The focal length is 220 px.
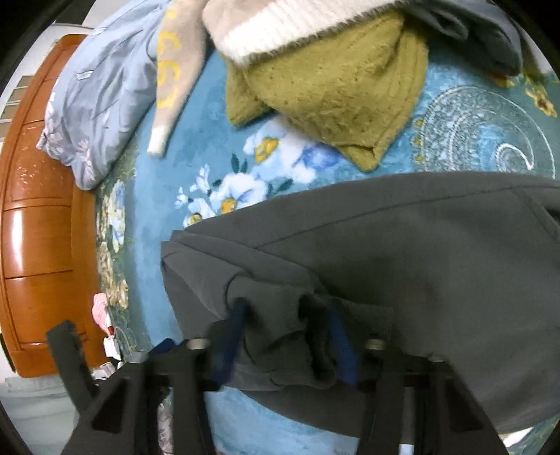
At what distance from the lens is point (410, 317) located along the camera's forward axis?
0.407ft

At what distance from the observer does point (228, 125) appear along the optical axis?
0.751 feet

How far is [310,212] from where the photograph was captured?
0.15 meters

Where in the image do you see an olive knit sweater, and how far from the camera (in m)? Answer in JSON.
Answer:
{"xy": [329, 91], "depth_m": 0.111}

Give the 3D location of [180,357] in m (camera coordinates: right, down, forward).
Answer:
(-0.039, 0.042, 0.067)

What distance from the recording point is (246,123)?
0.21 meters

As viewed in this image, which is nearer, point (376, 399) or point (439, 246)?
point (376, 399)

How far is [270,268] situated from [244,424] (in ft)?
0.88

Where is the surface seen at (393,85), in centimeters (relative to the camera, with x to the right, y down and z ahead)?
(7.6, -11.0, 10.1)

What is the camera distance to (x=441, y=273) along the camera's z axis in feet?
0.37

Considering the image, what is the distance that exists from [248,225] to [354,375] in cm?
14.4

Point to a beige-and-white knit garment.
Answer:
(280, 31)

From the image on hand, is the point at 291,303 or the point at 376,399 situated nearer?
the point at 376,399

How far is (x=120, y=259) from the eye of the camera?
0.46m

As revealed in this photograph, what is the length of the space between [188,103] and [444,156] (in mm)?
369

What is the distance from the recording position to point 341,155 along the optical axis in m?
0.16

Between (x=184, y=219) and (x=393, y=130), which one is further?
(x=184, y=219)

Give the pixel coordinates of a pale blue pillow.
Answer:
[94, 104]

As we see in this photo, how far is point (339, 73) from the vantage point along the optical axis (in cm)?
10.3

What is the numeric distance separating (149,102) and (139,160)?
0.15 m
